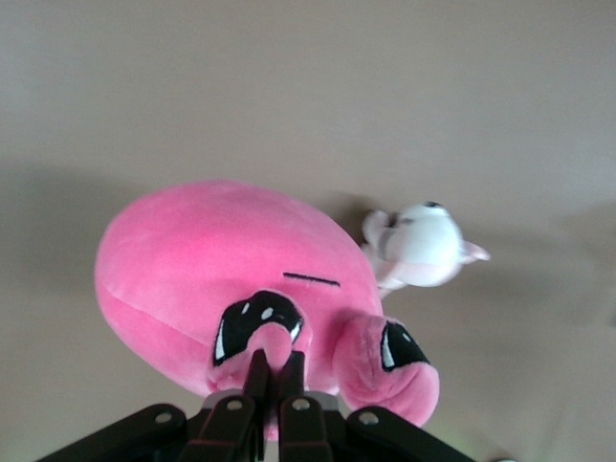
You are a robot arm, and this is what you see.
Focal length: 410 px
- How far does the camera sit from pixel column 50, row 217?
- Around 51.3 cm.
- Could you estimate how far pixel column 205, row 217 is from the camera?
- Around 22.0 cm.
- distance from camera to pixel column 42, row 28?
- Around 46.5 cm.
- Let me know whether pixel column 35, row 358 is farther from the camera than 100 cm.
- Nope.
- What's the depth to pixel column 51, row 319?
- Around 54.3 cm.
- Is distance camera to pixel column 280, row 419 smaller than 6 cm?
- Nope.
